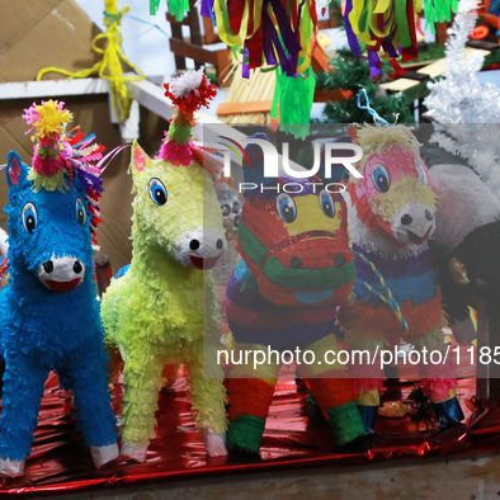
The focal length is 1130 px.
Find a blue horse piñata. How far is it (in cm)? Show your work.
Pixel: (50, 296)
Endpoints: (22, 473), (57, 103)
Size in the image = √((57 − 22)² + (473 − 103)²) = 372 px
Physical size ≈ 52.0 cm
Depth = focal length × physical size / size in the image = 1130 × 52.0 / 372 = 158.0 cm
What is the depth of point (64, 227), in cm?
153.5
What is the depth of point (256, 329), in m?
1.64
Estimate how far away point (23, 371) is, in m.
1.58
